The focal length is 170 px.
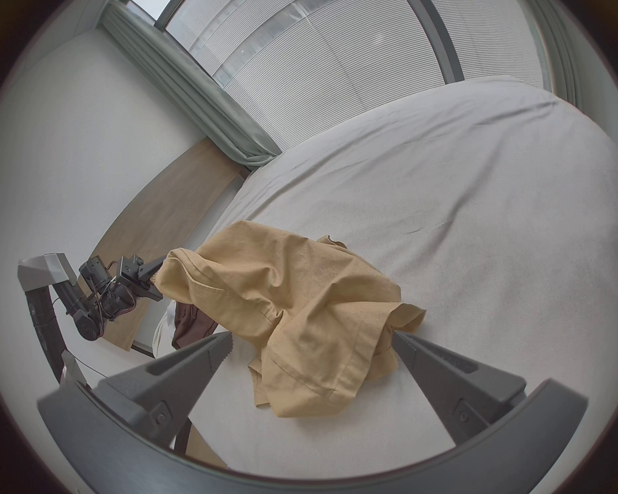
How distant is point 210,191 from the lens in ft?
3.447

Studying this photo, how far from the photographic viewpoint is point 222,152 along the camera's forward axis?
1.161 metres

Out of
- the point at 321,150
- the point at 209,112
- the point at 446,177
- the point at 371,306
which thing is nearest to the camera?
the point at 371,306

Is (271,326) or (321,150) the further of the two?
(321,150)

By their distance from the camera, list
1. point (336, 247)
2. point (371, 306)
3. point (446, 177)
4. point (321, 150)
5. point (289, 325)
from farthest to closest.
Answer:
point (321, 150) > point (446, 177) > point (336, 247) > point (289, 325) > point (371, 306)

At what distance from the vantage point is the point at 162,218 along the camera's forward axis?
2.586ft

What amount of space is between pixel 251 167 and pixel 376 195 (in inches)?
49.99

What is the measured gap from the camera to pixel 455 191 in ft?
0.742

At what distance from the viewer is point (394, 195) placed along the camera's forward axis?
30.6cm

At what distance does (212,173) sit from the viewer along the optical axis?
1.075m

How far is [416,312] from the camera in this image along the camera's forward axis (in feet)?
0.459

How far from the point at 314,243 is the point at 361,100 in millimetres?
1181

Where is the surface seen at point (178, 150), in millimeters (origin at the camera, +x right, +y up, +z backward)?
(-923, 681, -931)

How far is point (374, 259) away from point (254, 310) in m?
0.197

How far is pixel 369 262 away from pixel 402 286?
67 millimetres

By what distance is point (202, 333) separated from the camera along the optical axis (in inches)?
15.10

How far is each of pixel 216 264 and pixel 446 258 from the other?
1.057 feet

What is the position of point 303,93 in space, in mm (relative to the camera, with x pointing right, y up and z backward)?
(-44, 1031, -918)

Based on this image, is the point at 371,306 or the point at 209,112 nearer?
the point at 371,306

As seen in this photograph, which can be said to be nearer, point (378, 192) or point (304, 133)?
point (378, 192)

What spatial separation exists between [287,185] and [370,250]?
466 mm

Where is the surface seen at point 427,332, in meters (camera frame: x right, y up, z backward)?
(0.133, -0.096, -0.157)

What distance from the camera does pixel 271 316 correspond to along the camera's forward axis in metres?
0.231
